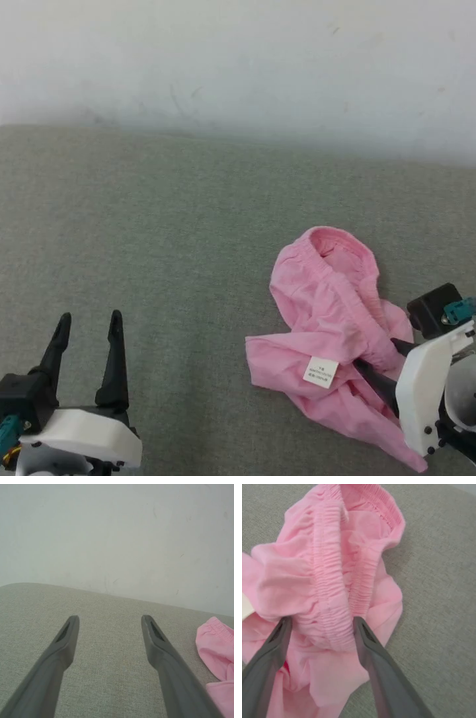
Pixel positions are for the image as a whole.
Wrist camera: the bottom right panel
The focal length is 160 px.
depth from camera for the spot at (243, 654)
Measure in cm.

11.0

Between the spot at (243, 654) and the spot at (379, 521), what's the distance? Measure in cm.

17.7

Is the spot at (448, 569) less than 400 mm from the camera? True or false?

true

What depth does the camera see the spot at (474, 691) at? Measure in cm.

15.0

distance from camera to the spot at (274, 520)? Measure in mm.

184

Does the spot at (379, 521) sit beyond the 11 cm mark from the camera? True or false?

true

